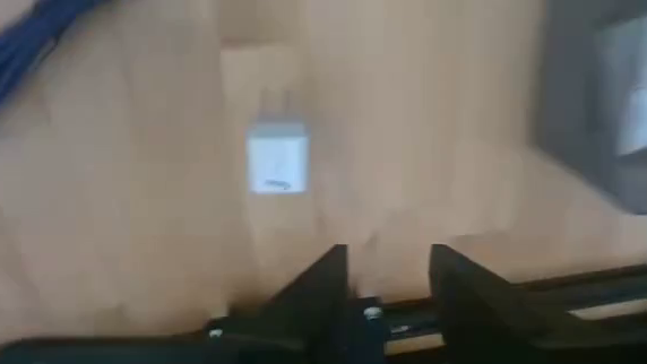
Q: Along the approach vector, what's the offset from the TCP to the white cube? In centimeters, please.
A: around 11.1cm
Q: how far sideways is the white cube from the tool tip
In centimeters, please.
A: left 4.9cm
